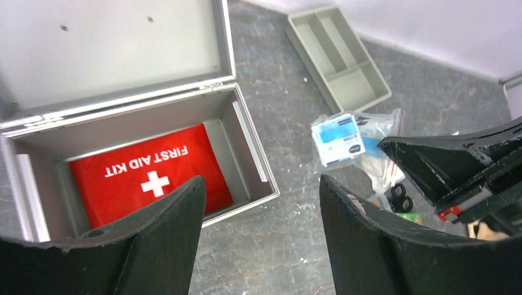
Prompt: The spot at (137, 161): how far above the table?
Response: 2.3 cm.

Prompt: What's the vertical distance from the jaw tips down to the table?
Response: 28.7 cm.

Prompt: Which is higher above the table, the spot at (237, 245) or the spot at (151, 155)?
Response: The spot at (151, 155).

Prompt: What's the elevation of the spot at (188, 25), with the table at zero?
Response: 13.6 cm.

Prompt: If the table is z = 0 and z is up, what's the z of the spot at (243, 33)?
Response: 0.0 cm.

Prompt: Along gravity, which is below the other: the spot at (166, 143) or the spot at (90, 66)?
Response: The spot at (166, 143).

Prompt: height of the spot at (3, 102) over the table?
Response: 11.2 cm.

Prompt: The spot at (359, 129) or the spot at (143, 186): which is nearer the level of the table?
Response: The spot at (143, 186).

